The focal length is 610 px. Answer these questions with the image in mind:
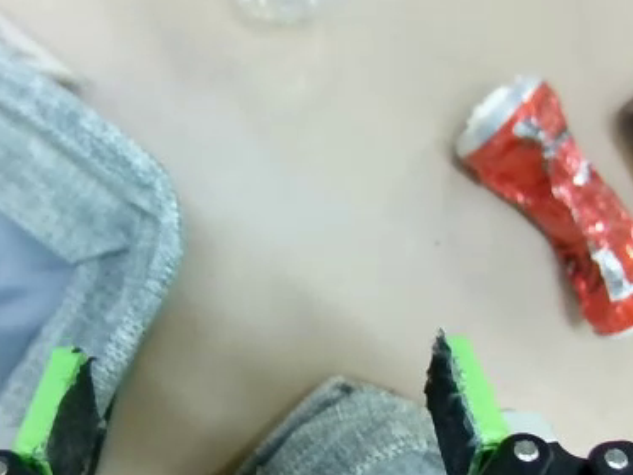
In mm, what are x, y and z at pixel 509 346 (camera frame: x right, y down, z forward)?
(96, 54, 293)

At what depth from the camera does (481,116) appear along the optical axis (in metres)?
0.27

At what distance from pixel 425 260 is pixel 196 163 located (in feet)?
0.37

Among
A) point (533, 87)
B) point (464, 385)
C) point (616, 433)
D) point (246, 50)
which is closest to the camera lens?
point (464, 385)

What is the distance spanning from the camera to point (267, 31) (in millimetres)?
272

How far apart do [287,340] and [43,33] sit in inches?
6.88

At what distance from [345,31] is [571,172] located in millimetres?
121

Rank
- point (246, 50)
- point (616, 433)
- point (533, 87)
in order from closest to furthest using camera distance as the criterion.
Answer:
point (533, 87), point (246, 50), point (616, 433)

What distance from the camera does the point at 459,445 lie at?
4.87 inches

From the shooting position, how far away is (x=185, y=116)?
0.855ft

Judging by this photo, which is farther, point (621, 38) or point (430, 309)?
point (621, 38)

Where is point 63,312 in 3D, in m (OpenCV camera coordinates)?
(-0.102, 0.031, 0.236)

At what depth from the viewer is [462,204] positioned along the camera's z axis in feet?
0.95

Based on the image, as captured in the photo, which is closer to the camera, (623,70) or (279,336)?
(279,336)

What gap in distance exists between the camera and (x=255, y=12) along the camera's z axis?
27.1 cm

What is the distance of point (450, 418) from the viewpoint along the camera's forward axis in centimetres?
13.2

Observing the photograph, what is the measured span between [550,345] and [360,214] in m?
0.12

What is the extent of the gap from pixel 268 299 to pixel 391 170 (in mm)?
81

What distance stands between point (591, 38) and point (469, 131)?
0.12 m

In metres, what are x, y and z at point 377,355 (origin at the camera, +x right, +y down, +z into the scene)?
(0.028, 0.053, 0.275)

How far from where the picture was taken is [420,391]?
279 millimetres

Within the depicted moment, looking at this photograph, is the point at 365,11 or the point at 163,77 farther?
the point at 365,11

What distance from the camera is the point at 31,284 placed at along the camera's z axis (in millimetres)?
236
